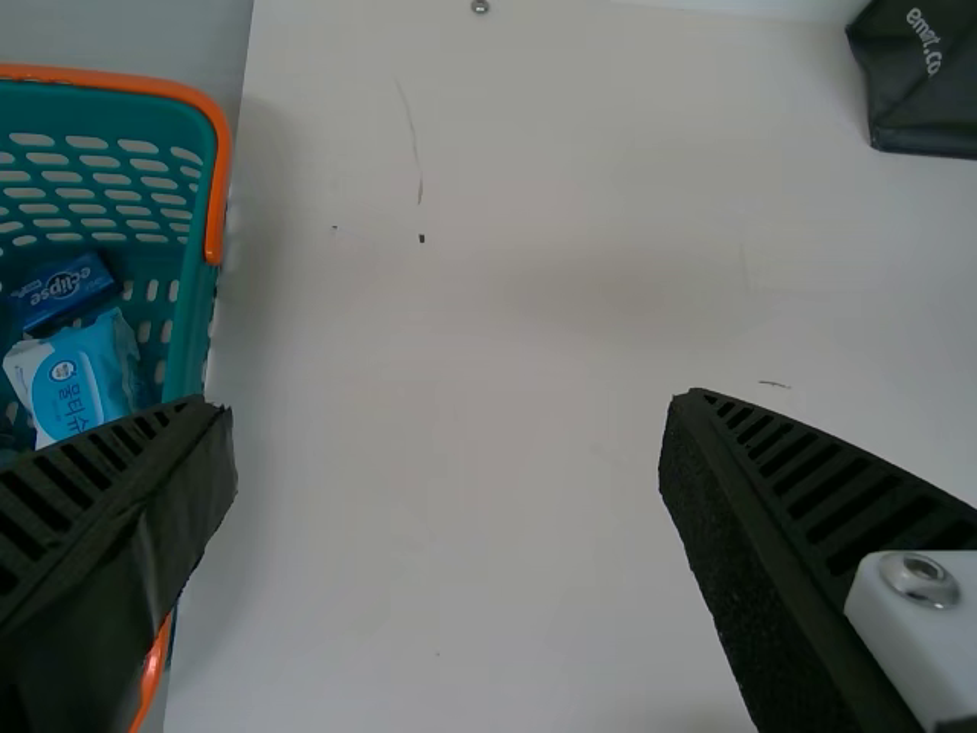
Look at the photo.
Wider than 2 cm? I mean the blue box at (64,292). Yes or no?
Yes.
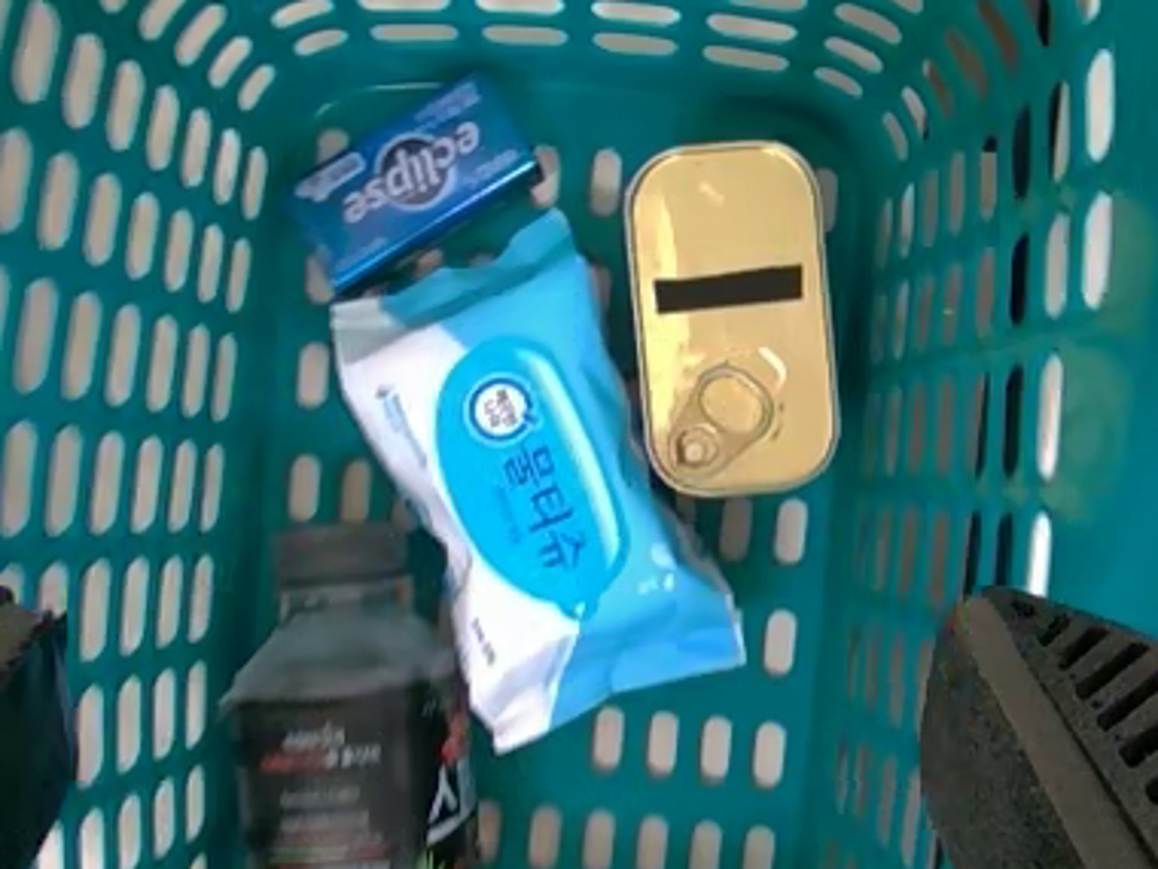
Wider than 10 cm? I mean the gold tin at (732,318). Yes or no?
No.
